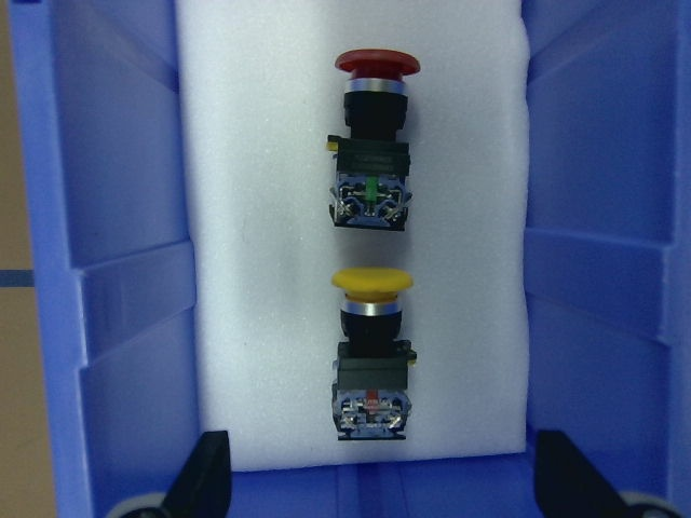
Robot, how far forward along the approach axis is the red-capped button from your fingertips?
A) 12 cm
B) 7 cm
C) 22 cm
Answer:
B) 7 cm
